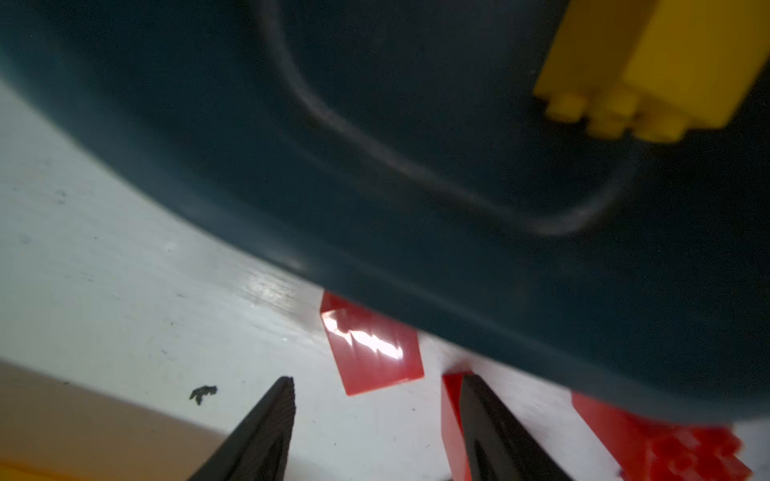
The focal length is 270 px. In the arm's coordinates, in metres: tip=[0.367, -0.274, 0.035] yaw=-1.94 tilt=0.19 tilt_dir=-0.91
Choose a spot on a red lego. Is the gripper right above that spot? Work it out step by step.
Red lego: pixel (375, 348)
Going straight down, the gripper lands at: (379, 376)
Gap right in the image ≈ -0.002 m
Gap up in the image ≈ 0.012 m
Image right, in the arm's axes = (cos(yaw), sin(yaw)) = (cos(-1.94), sin(-1.94)) = (-0.361, -0.933)
Image up, in the arm's axes = (-sin(yaw), cos(yaw)) = (0.933, -0.361)
Move = gap right × image right + gap up × image up = -0.002 × (-0.361, -0.933) + 0.012 × (0.933, -0.361) = (0.012, -0.002) m
Goal = tip + move = (0.367, -0.274) + (0.012, -0.002) = (0.379, -0.276) m
Length of the move = √(0.012² + (-0.002)²) = 0.012 m
Lined up (within 0.02 m)? 0.012 < 0.02, so yes
